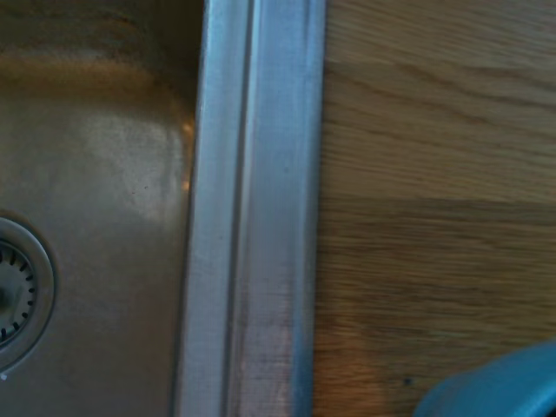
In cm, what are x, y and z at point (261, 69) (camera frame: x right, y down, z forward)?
(-0.9, -5.2, 18.9)

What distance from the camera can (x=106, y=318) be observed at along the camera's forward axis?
14.13 inches

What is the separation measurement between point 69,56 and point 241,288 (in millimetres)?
293

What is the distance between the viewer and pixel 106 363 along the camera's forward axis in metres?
0.353

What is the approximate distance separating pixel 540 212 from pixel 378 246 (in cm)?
6.0

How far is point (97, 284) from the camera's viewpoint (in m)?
0.364

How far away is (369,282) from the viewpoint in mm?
182

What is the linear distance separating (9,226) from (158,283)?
4.57 inches

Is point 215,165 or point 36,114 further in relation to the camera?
point 36,114

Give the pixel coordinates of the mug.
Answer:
(496, 391)

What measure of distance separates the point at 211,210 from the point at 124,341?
0.708 ft

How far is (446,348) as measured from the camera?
0.178 m

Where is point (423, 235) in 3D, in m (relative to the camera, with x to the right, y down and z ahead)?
(0.049, 0.009, 0.186)

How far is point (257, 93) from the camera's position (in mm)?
187

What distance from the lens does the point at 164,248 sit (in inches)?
14.46

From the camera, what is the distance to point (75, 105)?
38.7cm

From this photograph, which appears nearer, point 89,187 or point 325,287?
point 325,287
